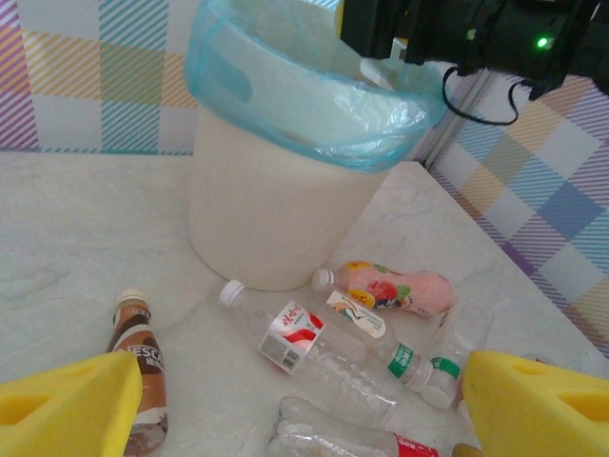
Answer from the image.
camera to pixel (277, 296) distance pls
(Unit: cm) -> Around 50.5 cm.
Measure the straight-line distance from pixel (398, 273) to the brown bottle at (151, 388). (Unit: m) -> Around 0.346 m.
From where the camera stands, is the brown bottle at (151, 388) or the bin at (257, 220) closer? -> The brown bottle.
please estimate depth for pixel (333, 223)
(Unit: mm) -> Around 426 mm.
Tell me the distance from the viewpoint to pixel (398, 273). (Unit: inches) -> Around 20.7 in.
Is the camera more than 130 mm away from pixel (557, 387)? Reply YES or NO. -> NO.
